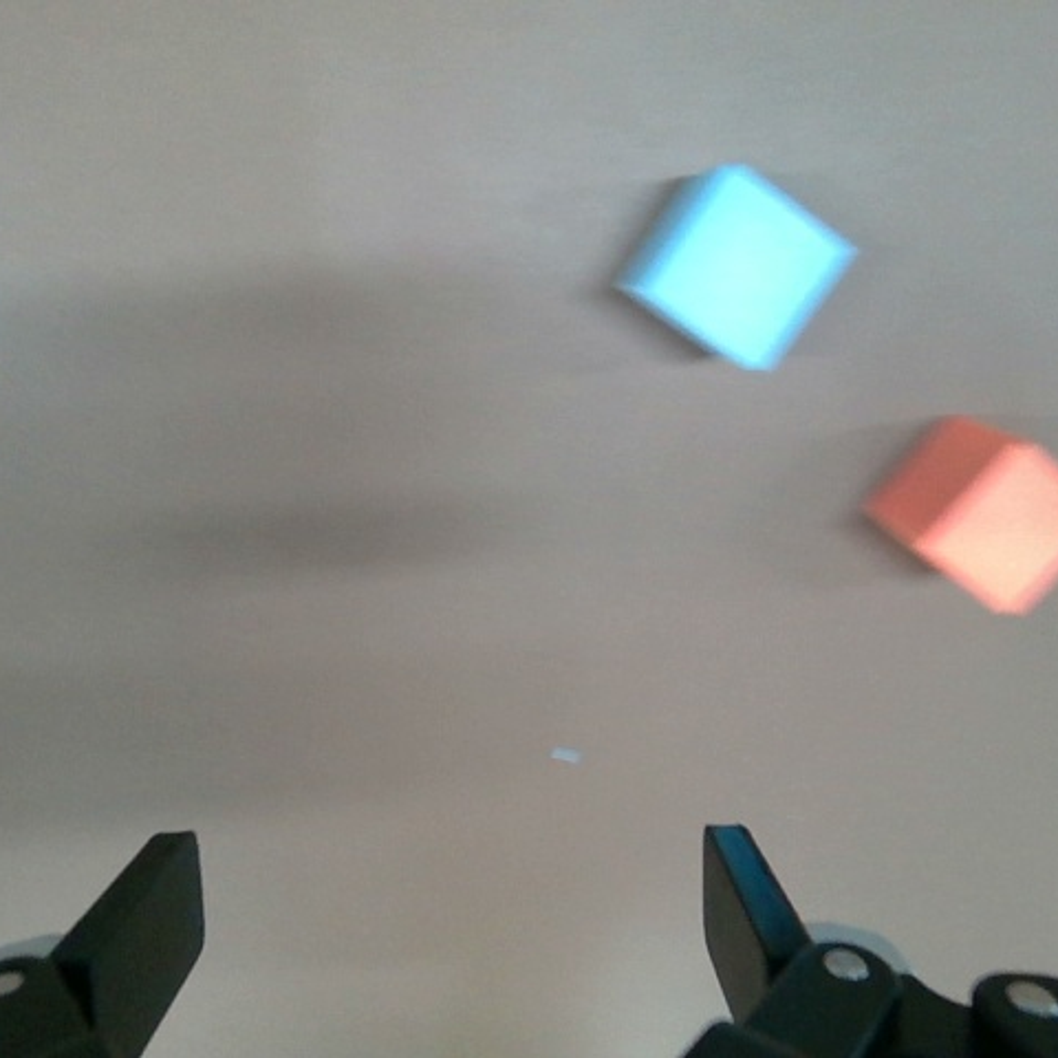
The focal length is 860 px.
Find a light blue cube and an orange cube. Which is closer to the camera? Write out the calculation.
Light blue cube: at (735, 267), depth ≈ 34.1 cm
Orange cube: at (990, 512), depth ≈ 37.8 cm
Compare the depths: 34.1 < 37.8
Answer: light blue cube
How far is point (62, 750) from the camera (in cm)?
46.0
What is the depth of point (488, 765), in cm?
47.5
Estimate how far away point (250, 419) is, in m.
0.41
